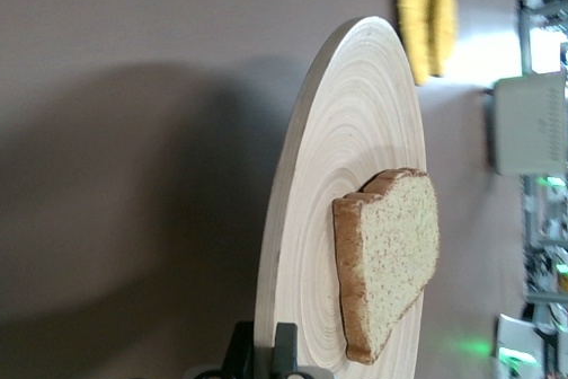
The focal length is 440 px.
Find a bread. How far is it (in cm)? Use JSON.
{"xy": [384, 222], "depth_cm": 28.9}
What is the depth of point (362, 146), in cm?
27.7
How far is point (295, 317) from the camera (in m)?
0.219
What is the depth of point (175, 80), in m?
0.253
